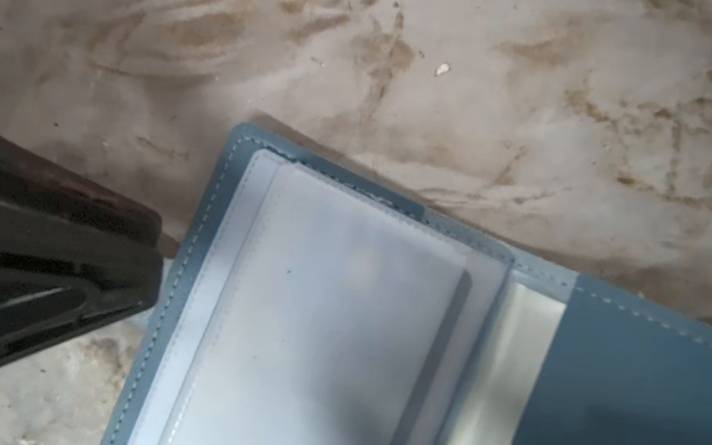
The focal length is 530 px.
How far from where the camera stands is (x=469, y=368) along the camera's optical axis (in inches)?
5.22

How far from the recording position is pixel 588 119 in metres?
0.139

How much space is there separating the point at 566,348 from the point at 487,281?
0.023 meters

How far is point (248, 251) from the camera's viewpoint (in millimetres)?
143

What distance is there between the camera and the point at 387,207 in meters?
0.140

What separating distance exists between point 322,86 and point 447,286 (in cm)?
6.4

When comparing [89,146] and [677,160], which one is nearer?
[677,160]

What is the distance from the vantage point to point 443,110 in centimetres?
14.4

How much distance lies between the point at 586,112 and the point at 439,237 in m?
0.051

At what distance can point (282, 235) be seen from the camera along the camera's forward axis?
14.1 cm

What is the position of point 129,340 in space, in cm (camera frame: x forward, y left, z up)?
(15.3, 6.5, -3.2)

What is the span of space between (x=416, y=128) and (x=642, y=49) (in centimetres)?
6.3

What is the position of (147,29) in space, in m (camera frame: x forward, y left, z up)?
(0.159, 0.064, 0.056)

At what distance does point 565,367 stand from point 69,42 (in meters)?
0.167

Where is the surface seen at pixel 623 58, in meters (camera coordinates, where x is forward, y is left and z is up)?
(0.138, -0.071, 0.041)

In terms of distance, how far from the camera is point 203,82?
155 mm

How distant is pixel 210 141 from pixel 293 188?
0.103 ft

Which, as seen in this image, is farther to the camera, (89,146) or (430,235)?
(89,146)

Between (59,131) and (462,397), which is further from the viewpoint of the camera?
(59,131)

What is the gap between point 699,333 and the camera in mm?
111

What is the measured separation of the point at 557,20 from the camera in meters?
0.141
